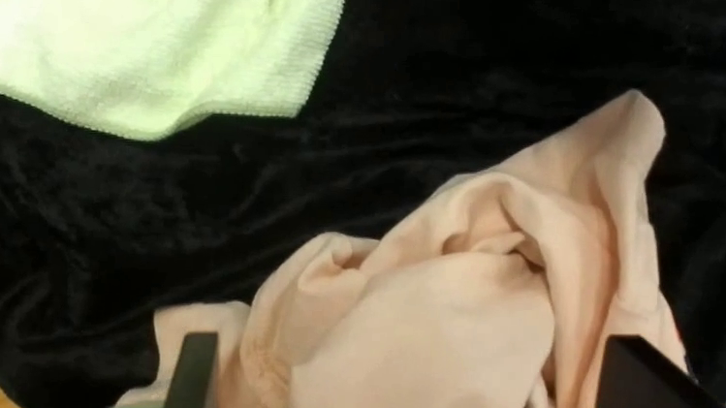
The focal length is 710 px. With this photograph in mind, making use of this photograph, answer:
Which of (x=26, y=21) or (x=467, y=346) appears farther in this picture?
(x=26, y=21)

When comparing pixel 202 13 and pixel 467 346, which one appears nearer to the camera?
pixel 467 346

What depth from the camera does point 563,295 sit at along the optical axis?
25.4cm

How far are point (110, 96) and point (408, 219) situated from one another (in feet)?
0.43

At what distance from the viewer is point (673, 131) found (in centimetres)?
29.6

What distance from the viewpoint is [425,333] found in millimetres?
231

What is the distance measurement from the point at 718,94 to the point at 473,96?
0.09m

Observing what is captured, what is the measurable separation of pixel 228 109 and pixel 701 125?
183 mm

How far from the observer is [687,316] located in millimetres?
291

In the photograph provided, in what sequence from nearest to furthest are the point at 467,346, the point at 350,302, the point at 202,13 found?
the point at 467,346 → the point at 350,302 → the point at 202,13

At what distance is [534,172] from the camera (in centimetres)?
28.6

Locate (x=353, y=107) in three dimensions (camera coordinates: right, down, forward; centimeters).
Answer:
(-0.5, -3.9, 29.6)

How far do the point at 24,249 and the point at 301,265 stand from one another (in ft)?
0.40

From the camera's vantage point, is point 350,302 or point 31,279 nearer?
point 350,302

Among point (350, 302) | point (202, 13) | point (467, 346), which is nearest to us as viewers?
point (467, 346)

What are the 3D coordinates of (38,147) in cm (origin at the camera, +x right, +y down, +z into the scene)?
(-13.9, -2.5, 29.4)

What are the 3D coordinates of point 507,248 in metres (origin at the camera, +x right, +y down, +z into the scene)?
(0.051, 0.016, 0.261)

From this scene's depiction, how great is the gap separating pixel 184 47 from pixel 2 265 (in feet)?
0.40

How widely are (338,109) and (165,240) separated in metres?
0.09

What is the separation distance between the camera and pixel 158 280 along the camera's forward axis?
11.49 inches

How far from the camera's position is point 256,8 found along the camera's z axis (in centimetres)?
29.0

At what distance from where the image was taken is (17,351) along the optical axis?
11.17 inches

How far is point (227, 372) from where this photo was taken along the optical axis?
10.87 inches
